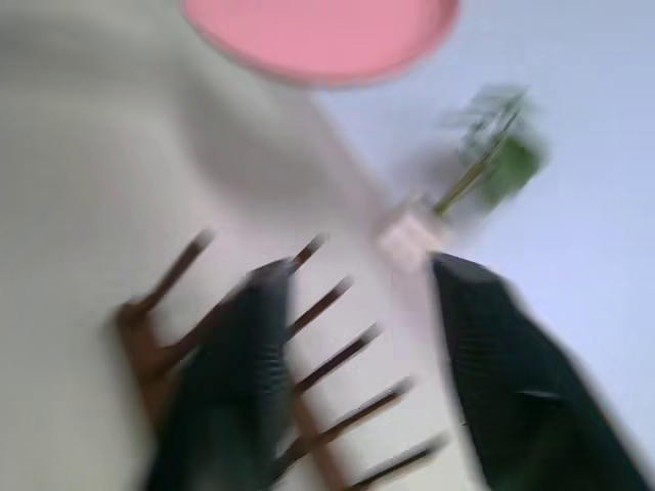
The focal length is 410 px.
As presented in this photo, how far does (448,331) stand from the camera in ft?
0.263

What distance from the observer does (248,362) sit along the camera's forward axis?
6.7 cm

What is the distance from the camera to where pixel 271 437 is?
6.7cm

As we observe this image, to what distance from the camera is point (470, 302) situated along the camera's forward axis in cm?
7.4

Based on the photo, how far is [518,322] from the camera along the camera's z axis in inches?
2.70

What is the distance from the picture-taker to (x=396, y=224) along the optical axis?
591 millimetres

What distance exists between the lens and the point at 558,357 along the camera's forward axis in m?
0.065

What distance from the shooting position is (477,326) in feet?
0.229

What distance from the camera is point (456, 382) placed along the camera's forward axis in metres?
0.076
